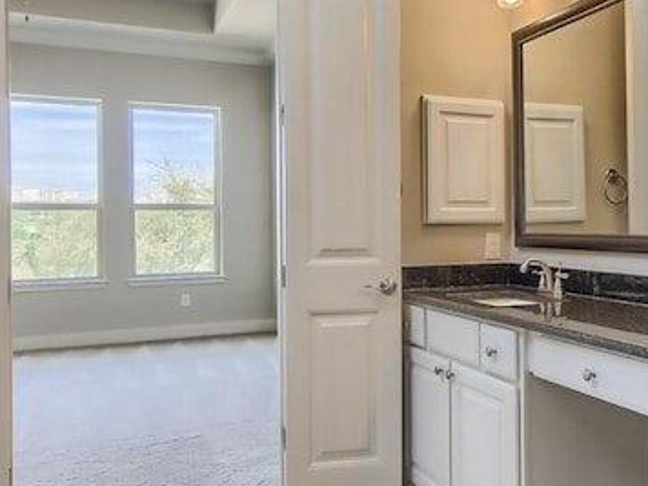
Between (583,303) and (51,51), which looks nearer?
(583,303)

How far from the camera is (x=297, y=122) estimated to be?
2561 mm

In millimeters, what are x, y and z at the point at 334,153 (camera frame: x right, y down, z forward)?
(68, -339, 2593)

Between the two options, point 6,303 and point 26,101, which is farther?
point 26,101

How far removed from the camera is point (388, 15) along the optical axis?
8.53ft

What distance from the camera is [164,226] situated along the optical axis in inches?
271

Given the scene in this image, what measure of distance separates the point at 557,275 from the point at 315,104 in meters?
1.11

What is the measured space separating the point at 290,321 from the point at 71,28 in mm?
4502

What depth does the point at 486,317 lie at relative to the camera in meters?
2.10

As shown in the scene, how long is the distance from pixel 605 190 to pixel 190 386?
3.51 meters

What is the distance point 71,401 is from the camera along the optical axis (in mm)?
4780

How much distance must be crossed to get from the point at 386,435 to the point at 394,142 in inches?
44.7

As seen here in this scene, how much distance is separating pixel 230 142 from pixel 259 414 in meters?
3.39

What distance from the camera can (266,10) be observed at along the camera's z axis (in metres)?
5.49

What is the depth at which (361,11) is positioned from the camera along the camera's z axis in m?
2.59

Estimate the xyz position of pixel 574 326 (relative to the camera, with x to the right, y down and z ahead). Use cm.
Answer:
(68, 22, 173)

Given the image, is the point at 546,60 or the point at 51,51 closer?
the point at 546,60

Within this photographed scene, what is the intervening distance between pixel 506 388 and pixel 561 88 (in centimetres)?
124

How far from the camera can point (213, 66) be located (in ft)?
22.4

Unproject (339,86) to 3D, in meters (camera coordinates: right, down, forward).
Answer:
(0.09, -0.59, 2.59)

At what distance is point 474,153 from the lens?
2828 millimetres
